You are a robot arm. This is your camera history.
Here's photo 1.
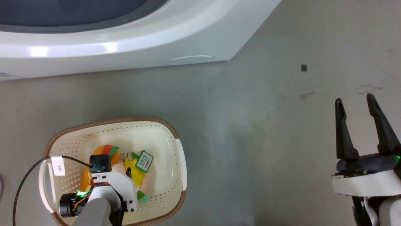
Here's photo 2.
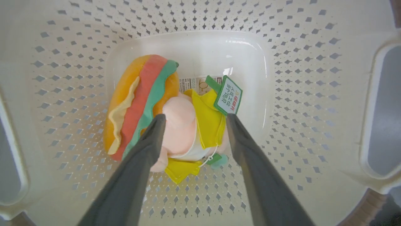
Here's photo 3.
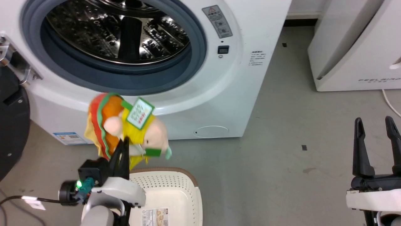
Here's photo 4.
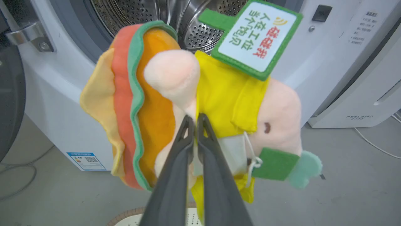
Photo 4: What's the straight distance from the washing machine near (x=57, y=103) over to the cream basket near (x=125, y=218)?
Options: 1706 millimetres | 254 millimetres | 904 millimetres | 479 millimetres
254 millimetres
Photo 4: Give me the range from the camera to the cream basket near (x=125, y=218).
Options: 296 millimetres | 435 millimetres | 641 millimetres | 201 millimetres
296 millimetres
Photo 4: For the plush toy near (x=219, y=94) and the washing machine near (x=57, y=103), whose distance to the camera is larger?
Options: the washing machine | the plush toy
the washing machine
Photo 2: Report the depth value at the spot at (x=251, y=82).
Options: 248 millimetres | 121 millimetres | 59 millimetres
248 millimetres
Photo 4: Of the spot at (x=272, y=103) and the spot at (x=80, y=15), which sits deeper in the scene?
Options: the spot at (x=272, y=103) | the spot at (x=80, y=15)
the spot at (x=80, y=15)
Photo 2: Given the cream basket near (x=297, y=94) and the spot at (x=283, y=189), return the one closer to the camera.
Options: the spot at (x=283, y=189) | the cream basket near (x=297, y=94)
the spot at (x=283, y=189)
